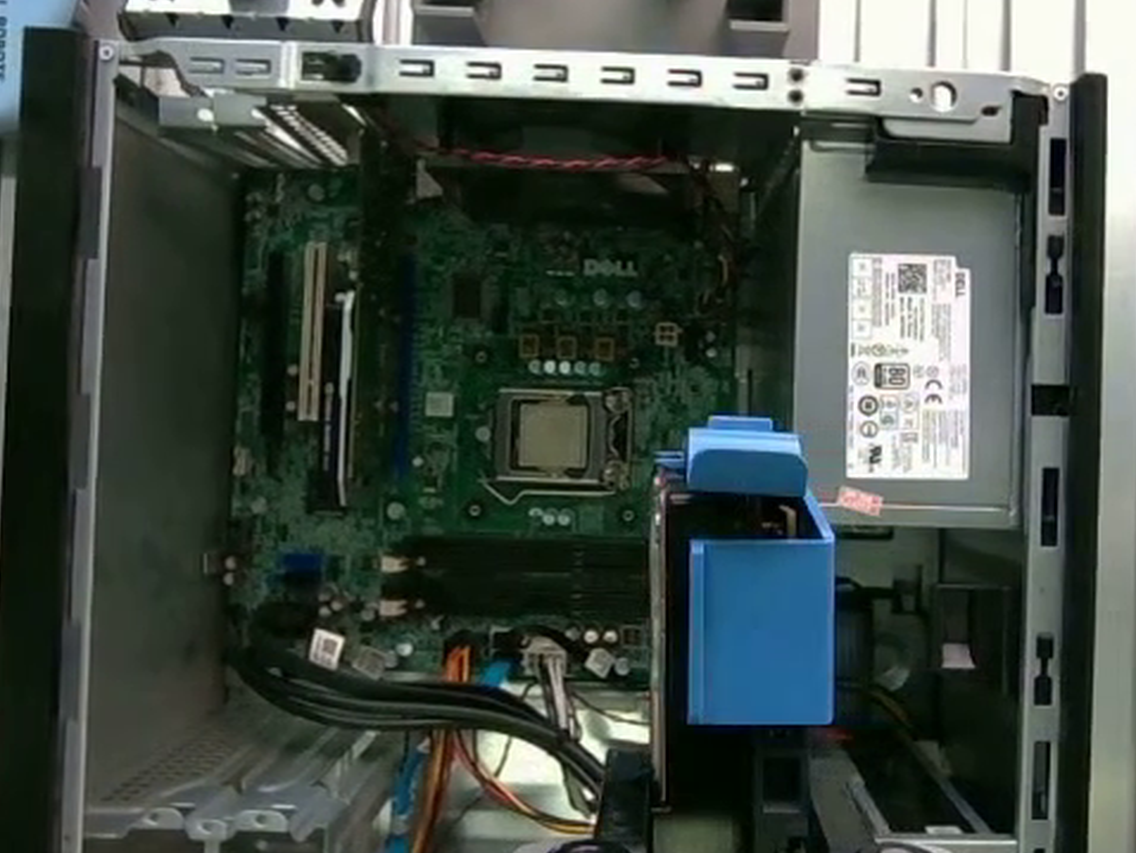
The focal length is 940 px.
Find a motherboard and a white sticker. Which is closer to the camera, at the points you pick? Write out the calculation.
Motherboard: pixel (476, 355), depth ~ 45.9 cm
White sticker: pixel (909, 300), depth ~ 32.5 cm
Comparison: 32.5 < 45.9
Closer: white sticker
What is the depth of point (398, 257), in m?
0.43
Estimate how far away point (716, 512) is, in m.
0.14
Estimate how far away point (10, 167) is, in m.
0.47
